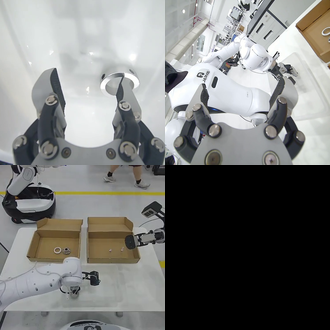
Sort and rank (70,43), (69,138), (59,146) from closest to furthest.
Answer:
(59,146) < (70,43) < (69,138)

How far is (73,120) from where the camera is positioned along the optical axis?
244mm

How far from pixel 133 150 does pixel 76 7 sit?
0.117m

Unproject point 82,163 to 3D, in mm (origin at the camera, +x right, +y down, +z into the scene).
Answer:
(0, 42, 54)

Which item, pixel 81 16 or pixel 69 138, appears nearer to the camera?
pixel 81 16

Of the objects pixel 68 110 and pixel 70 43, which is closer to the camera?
pixel 70 43

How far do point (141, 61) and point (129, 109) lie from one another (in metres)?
0.069

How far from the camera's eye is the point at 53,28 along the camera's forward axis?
0.109 m

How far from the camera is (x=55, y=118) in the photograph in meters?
0.077

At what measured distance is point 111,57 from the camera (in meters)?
0.122

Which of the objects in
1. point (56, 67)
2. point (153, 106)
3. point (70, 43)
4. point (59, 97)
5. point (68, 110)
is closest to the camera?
point (59, 97)

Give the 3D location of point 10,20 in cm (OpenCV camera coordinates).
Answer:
(-7.6, -6.6, 10.9)

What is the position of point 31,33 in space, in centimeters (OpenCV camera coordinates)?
(-5.7, -5.4, 11.6)

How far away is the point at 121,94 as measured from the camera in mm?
103

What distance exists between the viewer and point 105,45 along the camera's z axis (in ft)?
0.373

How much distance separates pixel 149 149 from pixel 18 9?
0.161 meters

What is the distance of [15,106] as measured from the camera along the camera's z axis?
234mm

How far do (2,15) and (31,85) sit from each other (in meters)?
0.103

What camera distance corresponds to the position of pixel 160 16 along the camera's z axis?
87mm

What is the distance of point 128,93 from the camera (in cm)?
10.1

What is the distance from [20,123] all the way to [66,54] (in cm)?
22.8

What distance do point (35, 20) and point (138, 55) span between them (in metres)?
0.118

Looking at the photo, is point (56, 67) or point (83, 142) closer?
point (56, 67)
